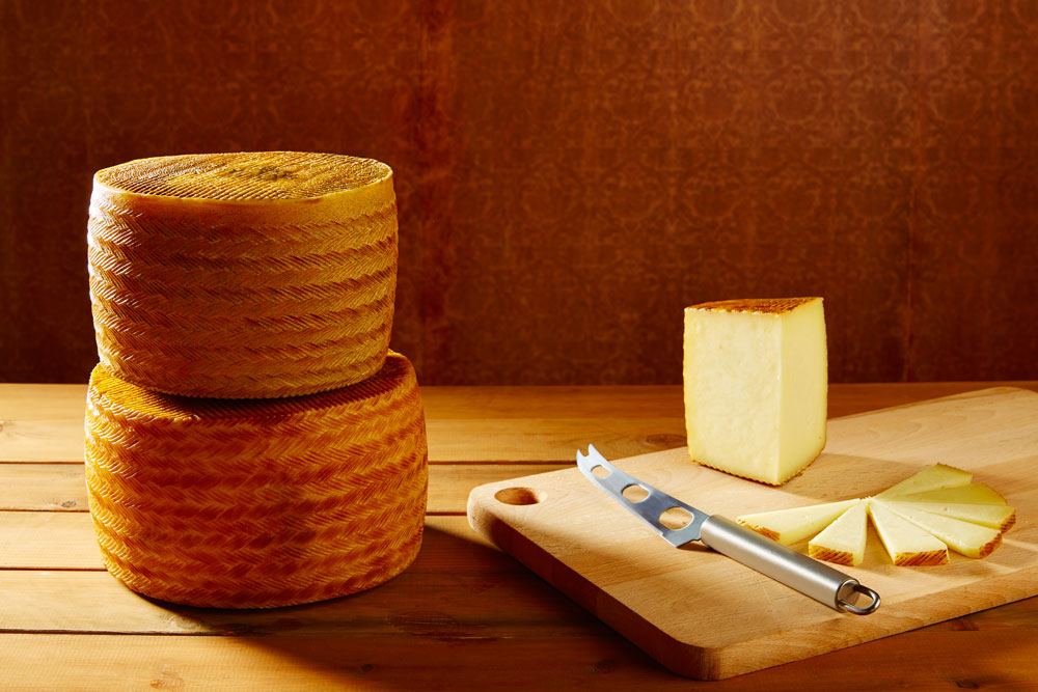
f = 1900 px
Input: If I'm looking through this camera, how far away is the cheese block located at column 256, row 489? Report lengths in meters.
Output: 1.093 m
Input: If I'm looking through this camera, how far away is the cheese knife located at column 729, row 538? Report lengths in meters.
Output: 1.132 m
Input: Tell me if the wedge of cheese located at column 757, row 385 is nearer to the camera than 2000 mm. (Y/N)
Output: Y
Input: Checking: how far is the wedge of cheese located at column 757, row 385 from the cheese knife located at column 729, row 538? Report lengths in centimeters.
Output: 19.4 cm
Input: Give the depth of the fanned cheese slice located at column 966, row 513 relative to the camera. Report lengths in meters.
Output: 1.197 m
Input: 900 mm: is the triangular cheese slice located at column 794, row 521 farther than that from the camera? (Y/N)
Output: Y
